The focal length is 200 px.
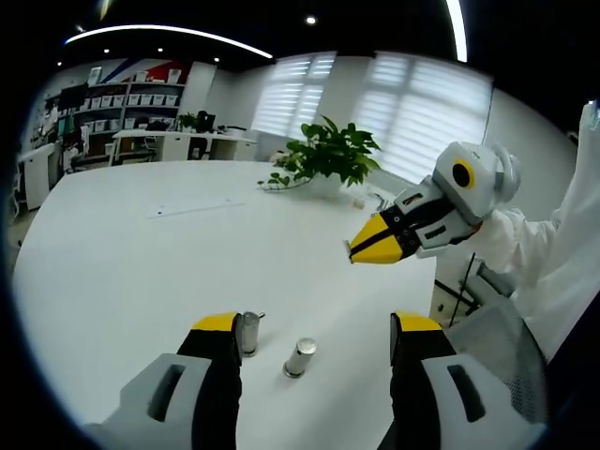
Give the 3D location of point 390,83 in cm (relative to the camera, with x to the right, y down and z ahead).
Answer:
(101.3, -189.7, 193.3)

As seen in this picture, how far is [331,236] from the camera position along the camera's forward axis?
551 mm

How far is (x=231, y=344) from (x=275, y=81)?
4.378m

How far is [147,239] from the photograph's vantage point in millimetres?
287

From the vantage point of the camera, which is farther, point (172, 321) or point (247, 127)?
point (247, 127)

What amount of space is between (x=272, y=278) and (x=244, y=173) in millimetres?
711

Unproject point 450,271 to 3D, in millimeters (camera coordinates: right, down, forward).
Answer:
(1623, 496, 1900)

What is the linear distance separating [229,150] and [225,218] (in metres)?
2.955

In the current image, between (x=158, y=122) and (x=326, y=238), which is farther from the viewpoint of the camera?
(x=158, y=122)

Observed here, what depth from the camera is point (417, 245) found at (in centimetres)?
17.4

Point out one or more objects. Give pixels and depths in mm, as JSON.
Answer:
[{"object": "bare pin", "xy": [302, 358], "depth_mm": 163}, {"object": "fitted pin", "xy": [248, 332], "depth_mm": 169}]

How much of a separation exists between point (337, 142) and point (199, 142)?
350.5 cm

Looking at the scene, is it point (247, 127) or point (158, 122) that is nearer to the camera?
point (158, 122)

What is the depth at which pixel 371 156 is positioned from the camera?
2307 mm

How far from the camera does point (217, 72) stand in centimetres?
348.7

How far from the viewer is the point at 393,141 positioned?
2110mm

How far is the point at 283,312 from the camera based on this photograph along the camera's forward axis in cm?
27.0

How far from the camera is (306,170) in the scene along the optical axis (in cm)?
77.2
